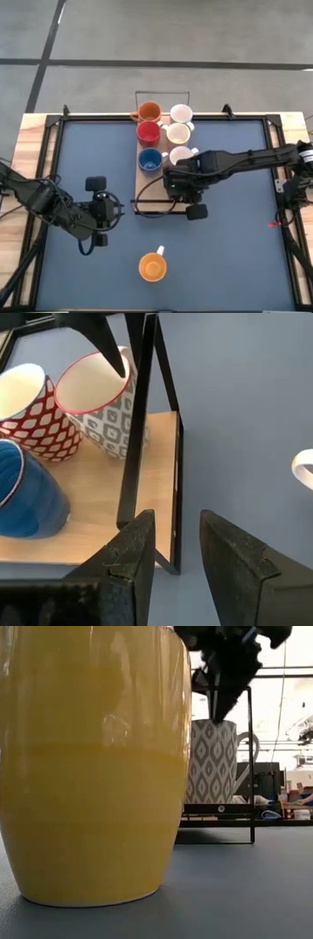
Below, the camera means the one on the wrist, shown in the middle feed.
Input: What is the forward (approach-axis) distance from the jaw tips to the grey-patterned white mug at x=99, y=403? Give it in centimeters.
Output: 18.4 cm
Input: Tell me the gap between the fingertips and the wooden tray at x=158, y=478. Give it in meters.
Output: 0.222 m
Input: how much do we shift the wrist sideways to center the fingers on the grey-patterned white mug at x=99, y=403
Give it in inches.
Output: 2.4 in to the left
